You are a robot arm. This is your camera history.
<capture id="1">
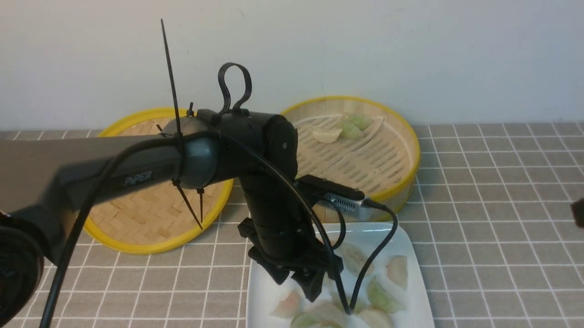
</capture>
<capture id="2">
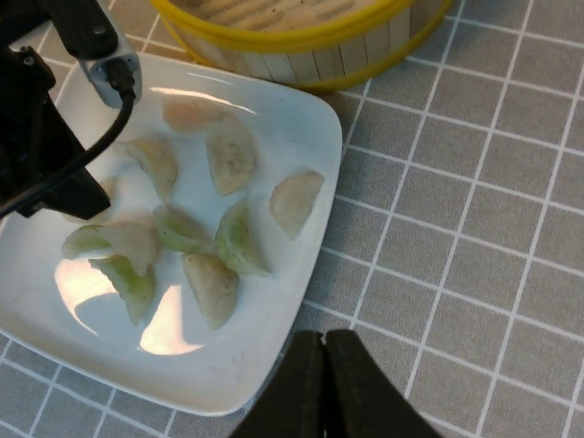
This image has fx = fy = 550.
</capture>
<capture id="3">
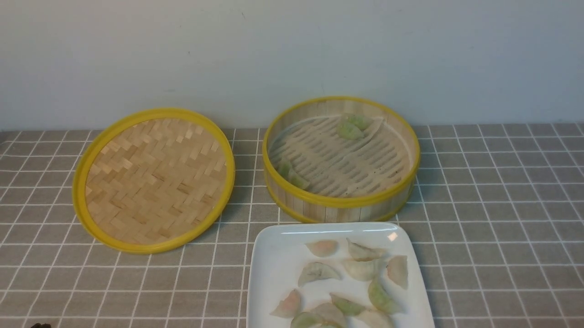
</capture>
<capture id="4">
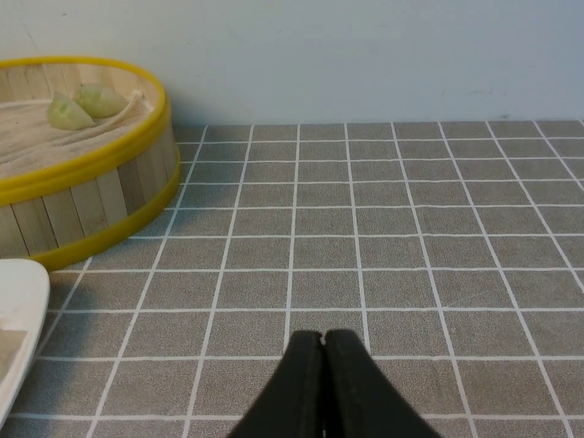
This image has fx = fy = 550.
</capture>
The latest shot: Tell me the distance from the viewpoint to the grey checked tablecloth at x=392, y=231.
Maybe 0.405 meters.
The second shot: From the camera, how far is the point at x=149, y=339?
Approximately 0.382 meters.
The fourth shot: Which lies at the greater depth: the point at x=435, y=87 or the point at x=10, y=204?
The point at x=435, y=87.
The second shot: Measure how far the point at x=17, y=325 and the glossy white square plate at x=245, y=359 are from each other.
Best guess: 0.171 meters.
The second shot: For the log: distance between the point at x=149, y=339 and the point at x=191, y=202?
Best guess: 0.100 meters.
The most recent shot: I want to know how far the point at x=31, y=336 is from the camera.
0.297 meters.
